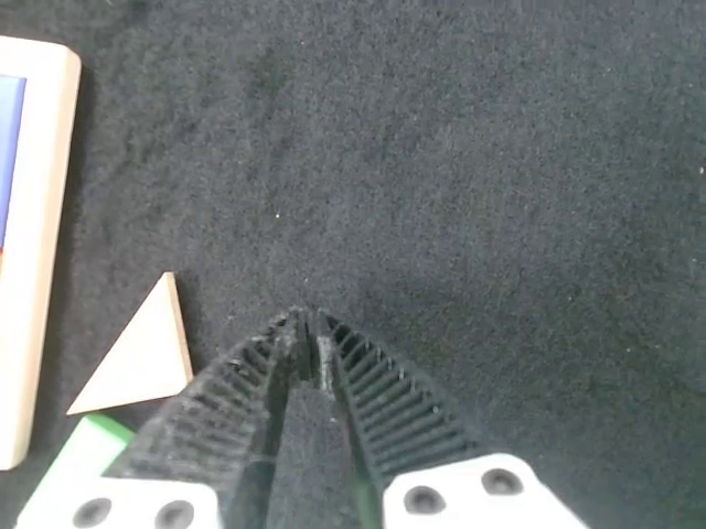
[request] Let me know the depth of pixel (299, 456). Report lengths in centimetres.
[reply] 16.5 centimetres
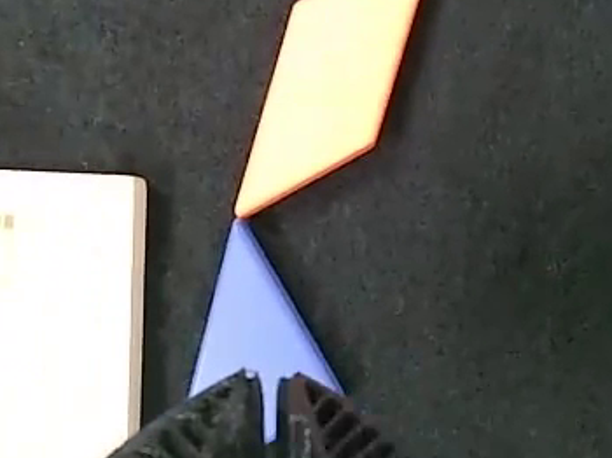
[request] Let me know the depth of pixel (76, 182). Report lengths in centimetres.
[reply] 19.9 centimetres
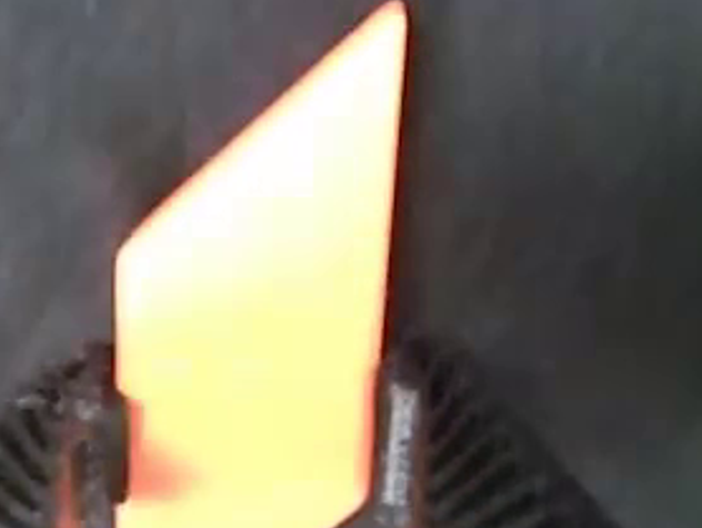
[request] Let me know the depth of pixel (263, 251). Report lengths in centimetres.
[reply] 11.7 centimetres
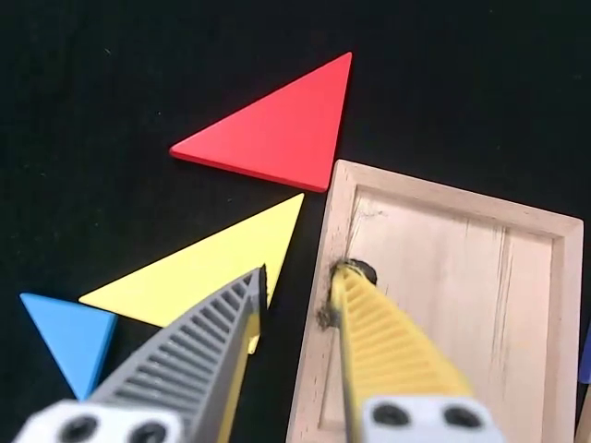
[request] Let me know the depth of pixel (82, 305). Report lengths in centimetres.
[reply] 15.6 centimetres
